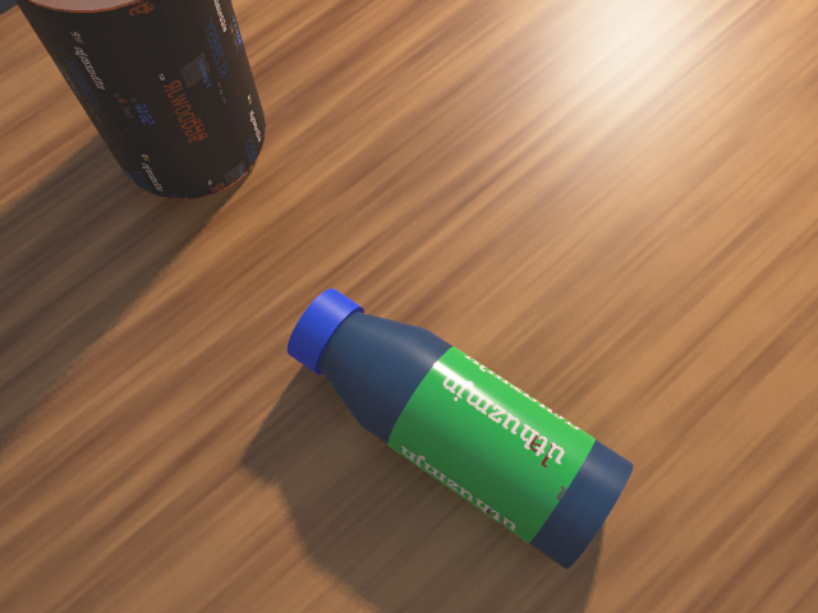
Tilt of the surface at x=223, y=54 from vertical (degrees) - 0°
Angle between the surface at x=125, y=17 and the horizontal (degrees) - 90°
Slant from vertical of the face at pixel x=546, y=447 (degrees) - 78°
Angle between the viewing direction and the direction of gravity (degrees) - 22°
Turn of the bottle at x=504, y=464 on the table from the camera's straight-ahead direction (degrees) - 54°
